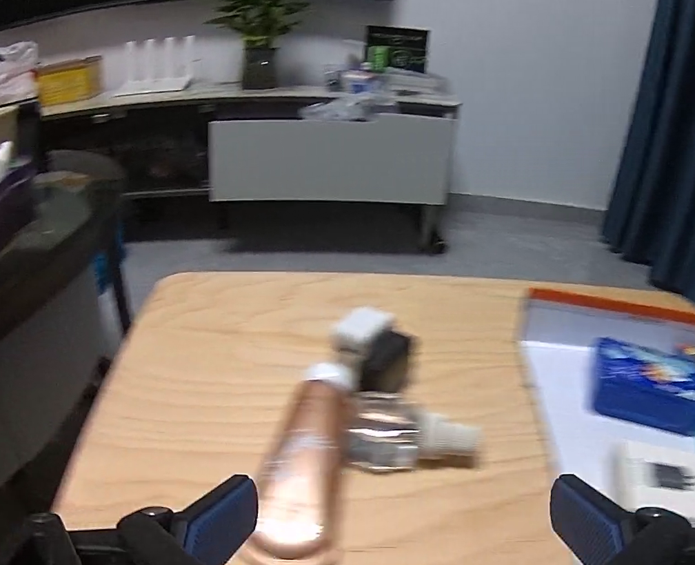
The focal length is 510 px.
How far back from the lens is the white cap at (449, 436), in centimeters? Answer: 27.3
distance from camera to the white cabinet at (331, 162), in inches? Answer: 49.6
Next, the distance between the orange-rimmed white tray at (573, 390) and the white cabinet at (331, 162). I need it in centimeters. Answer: 100.9
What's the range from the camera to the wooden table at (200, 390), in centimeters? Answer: 33.5
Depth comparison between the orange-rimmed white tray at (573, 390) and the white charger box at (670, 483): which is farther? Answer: orange-rimmed white tray
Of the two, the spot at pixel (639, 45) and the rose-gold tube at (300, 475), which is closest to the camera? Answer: rose-gold tube at (300, 475)
